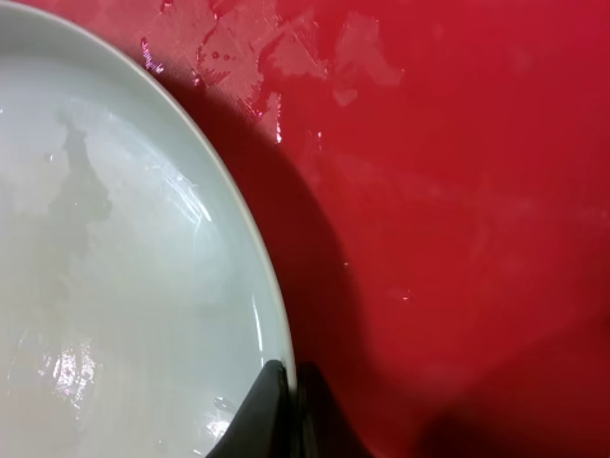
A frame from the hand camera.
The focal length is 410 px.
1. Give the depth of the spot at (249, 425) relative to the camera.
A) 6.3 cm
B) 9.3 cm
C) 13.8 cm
A
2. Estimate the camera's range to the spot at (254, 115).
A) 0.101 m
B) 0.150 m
A
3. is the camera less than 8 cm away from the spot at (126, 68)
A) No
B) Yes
A
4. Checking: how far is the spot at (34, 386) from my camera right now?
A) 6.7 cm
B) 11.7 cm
B
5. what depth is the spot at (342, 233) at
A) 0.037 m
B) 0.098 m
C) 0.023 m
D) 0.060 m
B
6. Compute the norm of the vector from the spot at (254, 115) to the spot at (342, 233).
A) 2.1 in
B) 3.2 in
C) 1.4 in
C
